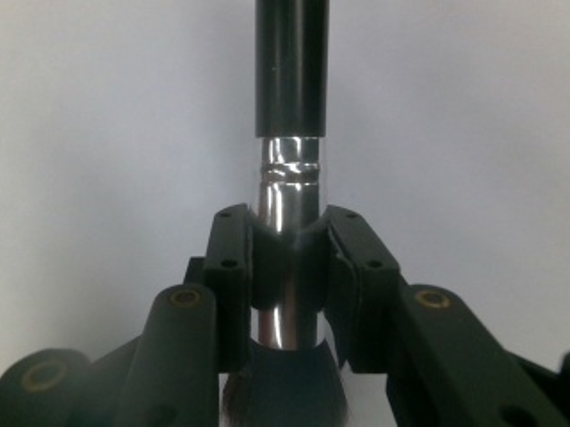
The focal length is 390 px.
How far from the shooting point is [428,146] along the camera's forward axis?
0.488 feet

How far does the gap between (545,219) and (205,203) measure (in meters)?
0.124

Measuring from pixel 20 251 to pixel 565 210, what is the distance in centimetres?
20.0

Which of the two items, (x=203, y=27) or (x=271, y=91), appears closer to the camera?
(x=271, y=91)

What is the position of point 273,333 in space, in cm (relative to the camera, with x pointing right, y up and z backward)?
(-0.3, -2.4, -7.9)

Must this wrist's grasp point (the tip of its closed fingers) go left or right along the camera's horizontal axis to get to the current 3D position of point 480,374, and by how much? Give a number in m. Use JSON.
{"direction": "right", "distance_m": 0.027}

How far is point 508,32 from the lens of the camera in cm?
15.6

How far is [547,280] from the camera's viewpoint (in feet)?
0.479

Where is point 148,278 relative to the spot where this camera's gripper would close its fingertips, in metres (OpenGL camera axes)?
(-0.048, -0.017, -0.024)

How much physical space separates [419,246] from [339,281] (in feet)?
0.247

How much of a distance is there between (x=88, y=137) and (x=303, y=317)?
111 millimetres

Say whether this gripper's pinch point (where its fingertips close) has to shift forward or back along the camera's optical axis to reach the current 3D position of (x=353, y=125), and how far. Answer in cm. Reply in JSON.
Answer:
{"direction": "forward", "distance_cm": 3.5}

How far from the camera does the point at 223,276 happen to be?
7.0 cm

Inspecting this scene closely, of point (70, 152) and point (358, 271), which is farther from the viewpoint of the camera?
point (70, 152)

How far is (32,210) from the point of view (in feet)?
0.448

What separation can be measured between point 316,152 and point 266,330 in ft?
0.122

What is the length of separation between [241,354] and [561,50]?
0.166 meters

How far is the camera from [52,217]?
0.137 m

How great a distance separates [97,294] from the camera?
5.31 inches

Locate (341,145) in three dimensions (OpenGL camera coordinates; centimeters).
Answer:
(2.0, 2.6, -14.7)

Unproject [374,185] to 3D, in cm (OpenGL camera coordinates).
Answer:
(3.3, 1.0, -14.6)

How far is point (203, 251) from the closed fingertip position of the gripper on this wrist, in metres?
0.039

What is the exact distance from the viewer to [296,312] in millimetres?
79

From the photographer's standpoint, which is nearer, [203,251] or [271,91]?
[271,91]

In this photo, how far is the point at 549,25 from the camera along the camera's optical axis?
15.7 centimetres
